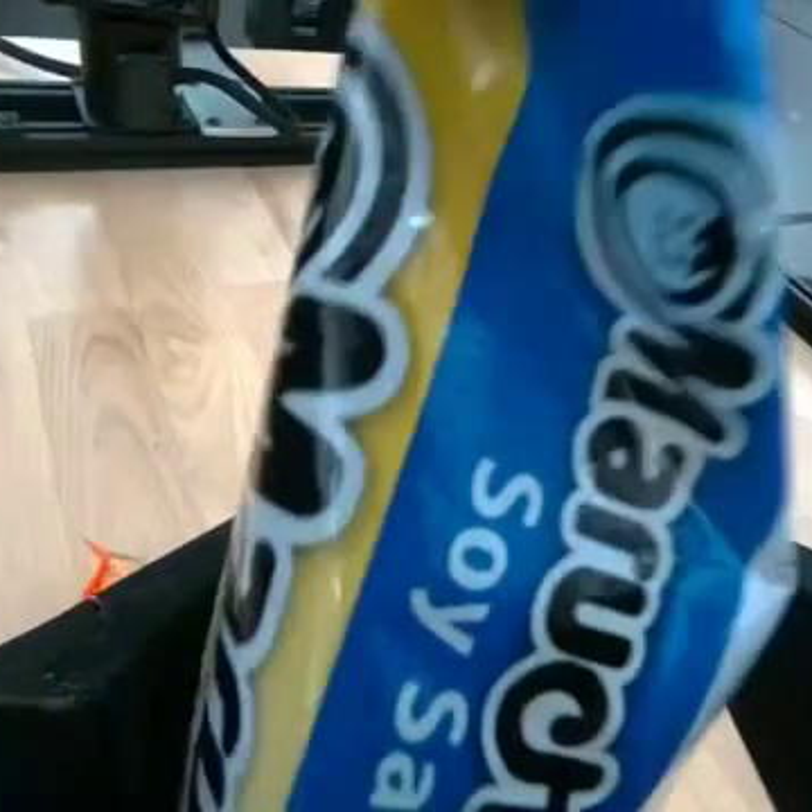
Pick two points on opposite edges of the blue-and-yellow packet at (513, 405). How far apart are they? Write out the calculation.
Physical span ≈ 4.3 cm
Opposite edges: (269, 405), (779, 405)
Span in the image = 779 - 269 = 510 px
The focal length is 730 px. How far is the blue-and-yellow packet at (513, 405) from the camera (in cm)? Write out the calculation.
Distance = focal length × physical span / span in the image = 730 × 4.3 / 510 = 6.2 cm
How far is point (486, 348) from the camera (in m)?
0.059
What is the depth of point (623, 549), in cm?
6.0
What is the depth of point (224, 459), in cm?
29.7
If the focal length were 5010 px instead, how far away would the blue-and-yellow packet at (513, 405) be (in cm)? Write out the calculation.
Distance = focal length × physical span / span in the image = 5010 × 4.3 / 510 = 42.2 cm
